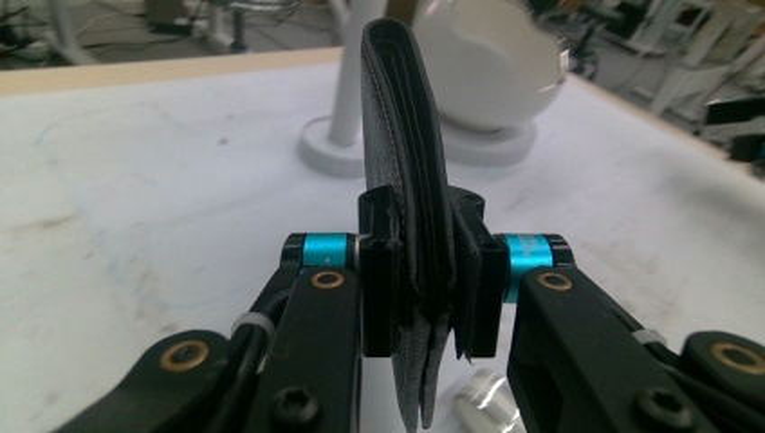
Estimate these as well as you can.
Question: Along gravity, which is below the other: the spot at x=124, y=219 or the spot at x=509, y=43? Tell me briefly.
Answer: It's the spot at x=124, y=219.

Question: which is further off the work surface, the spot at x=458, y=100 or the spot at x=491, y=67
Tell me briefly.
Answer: It's the spot at x=491, y=67.

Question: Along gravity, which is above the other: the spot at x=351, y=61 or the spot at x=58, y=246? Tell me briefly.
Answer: The spot at x=351, y=61 is higher.

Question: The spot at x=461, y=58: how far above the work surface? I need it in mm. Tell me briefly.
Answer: It's 77 mm up.

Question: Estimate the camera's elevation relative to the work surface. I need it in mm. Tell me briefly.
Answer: It's 163 mm up.

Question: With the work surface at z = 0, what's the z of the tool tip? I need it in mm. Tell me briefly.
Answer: The drop is 87 mm.

